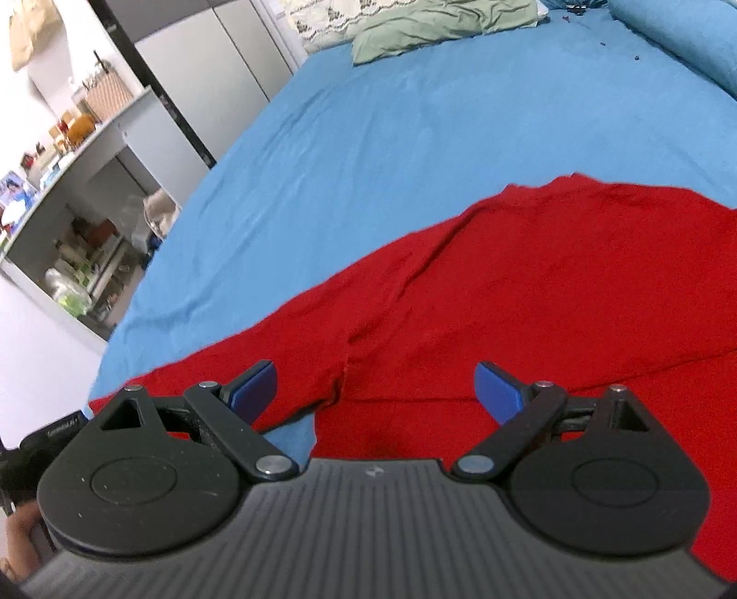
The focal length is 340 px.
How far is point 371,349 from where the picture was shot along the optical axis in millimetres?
326

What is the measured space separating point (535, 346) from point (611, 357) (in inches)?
2.72

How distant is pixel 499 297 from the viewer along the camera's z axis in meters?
0.311

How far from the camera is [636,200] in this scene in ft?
1.028

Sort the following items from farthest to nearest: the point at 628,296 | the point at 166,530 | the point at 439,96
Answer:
the point at 439,96
the point at 628,296
the point at 166,530

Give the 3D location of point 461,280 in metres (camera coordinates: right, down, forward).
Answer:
(0.086, -0.018, 0.340)

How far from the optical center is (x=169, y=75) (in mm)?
820

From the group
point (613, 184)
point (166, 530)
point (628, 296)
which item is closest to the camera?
point (166, 530)

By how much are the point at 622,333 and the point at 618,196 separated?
0.192 meters

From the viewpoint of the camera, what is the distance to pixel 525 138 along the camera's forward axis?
0.462 m

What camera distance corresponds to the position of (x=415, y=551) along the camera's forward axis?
41mm

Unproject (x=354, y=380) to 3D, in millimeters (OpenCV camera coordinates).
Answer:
(-20, 76, 311)

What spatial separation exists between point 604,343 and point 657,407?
0.074m

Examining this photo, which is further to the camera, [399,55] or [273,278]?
[399,55]

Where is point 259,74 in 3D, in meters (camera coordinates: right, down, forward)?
(-0.536, -1.020, 1.270)

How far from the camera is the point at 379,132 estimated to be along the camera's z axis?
616 millimetres

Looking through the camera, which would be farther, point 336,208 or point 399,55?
point 399,55

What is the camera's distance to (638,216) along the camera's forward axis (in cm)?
30.2

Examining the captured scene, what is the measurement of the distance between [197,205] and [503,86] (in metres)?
0.723

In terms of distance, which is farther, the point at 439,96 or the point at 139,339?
the point at 439,96

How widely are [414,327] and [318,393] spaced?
0.362 feet

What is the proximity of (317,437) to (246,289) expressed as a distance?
24.7 cm

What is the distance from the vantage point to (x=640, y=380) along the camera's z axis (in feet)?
0.697
